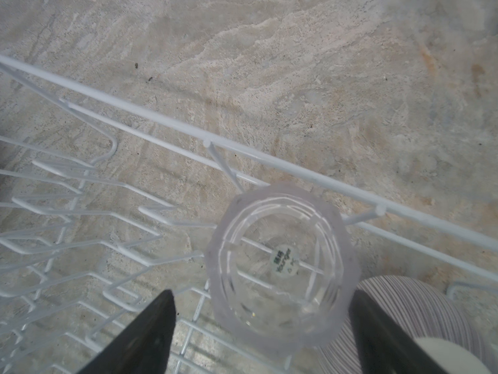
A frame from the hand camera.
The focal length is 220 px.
Operator: For alignment with the dish rack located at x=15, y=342, how should the TCP move across and up or down in its own frame in inches? Round it.
Robot: 10 to the left and 6 down
Operator: Robot, how far forward along the gripper's pointing direction is the dish rack from your fingertips in inches? Round it.
Robot: 3
